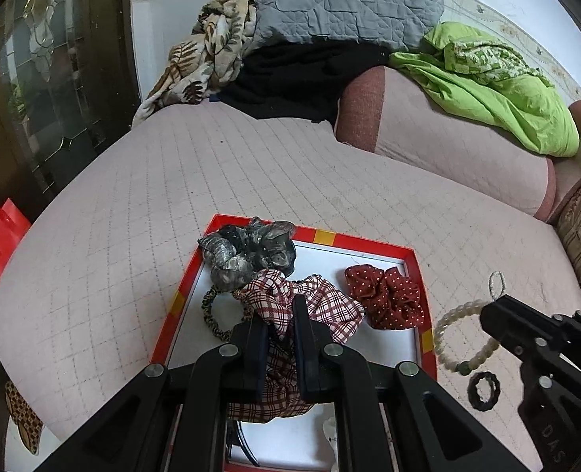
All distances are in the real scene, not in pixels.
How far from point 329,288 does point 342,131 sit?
21.32 inches

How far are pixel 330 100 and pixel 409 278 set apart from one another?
20.31 inches

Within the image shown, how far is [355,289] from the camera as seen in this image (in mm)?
246

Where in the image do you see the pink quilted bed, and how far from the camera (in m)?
(164, 212), 0.330 m

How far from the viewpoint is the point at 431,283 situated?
0.296 m

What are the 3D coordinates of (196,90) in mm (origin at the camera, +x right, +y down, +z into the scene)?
(-260, -413, 560)

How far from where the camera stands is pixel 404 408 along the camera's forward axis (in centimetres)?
5.3

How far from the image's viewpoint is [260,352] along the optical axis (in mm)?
80

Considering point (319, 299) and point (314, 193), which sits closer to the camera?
point (319, 299)

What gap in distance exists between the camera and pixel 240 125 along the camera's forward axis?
519 millimetres

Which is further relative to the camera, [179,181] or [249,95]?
[249,95]

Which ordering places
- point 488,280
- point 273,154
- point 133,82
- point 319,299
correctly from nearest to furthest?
point 319,299, point 488,280, point 273,154, point 133,82

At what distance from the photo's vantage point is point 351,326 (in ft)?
0.411

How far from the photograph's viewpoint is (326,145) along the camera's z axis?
1.721 ft

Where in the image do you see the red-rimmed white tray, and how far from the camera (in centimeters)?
[413, 260], 28.7 centimeters

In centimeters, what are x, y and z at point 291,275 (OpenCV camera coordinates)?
(0.1, 4.5, 27.2)

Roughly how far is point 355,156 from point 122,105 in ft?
3.108

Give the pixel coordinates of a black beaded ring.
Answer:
(483,390)

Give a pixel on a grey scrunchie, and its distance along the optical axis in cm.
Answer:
(243, 248), 24.1 cm

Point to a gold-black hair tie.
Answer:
(211, 320)

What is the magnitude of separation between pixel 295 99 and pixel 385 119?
24.0 cm

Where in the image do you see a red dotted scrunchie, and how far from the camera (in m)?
[386,299], 0.237 m

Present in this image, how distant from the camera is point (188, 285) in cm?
23.6
